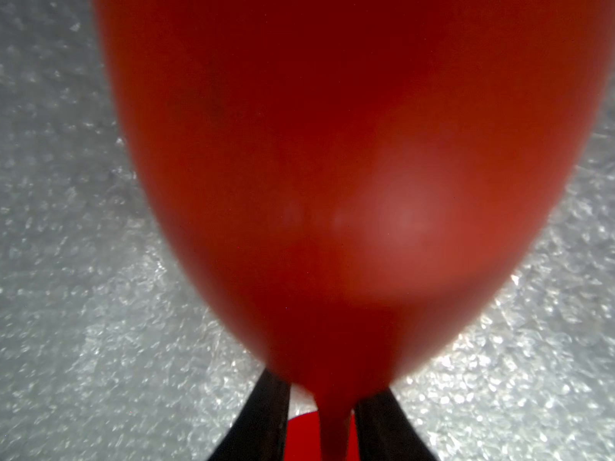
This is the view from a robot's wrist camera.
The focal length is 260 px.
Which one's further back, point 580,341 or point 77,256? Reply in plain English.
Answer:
From the camera's viewpoint, the farther of point 580,341 and point 77,256 is point 77,256.
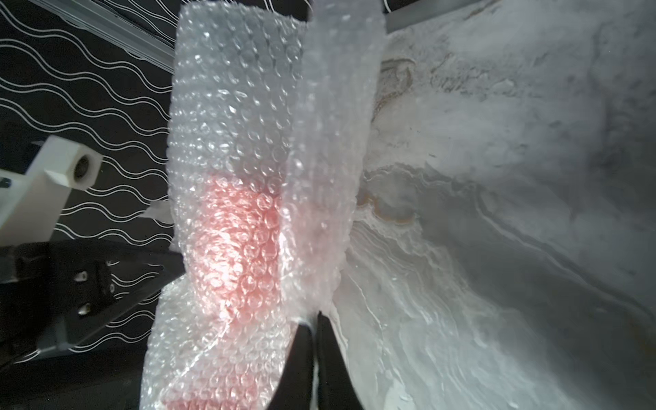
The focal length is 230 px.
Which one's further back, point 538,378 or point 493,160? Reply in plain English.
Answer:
From the camera's viewpoint, the farther of point 538,378 and point 493,160 is point 493,160.
